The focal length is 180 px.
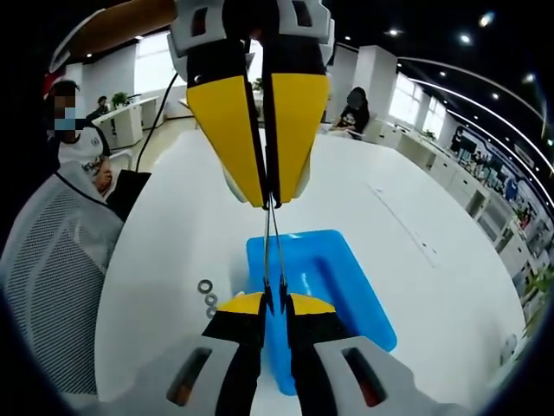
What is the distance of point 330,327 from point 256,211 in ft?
0.88

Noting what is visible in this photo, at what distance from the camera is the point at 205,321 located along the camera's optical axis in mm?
167

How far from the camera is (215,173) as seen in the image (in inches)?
16.03

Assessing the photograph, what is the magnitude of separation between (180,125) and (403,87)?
562.1cm

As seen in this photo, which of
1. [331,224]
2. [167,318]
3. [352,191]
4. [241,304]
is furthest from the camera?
[352,191]

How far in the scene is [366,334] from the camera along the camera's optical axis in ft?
0.51

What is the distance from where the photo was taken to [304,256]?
24.8 cm

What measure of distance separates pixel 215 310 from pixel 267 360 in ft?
0.27

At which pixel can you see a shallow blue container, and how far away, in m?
[338,277], 0.222 m

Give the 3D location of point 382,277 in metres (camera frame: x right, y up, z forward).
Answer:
(0.163, -0.104, 0.242)

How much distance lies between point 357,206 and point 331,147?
38.7 cm

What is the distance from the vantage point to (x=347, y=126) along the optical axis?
2.05m

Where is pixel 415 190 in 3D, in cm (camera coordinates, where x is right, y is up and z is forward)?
(48.7, 7.7, 52.0)

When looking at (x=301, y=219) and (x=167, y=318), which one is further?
(x=301, y=219)

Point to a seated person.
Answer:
(79, 147)

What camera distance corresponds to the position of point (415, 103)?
11.349 ft

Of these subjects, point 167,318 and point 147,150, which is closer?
point 167,318

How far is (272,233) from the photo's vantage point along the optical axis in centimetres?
28.6

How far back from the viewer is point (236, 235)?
0.902ft
